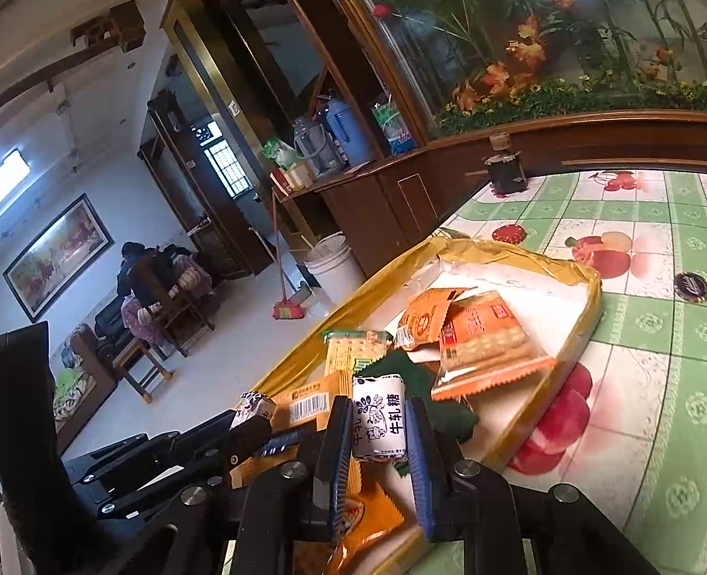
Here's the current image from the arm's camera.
If I drew a straight line from the spot at (240, 130) to the spot at (161, 289), how long would it be? In m, please. Leave out the unit. -> 1.65
How far off is the spot at (223, 363) from the spot at (141, 418)? In m, please. Leave out the unit. -> 0.99
Is the spot at (223, 363) further back in the scene than the spot at (111, 476)? -> yes
The spot at (240, 130) or the spot at (161, 289): which one is nearer the camera? -> spot at (240, 130)
How far away does the spot at (219, 363) sit from the point where this was shot? In m, please. Leave out the unit. -> 2.34
How far is the spot at (556, 547) from the spot at (219, 363)? In m, please. Leave out the unit. -> 2.59
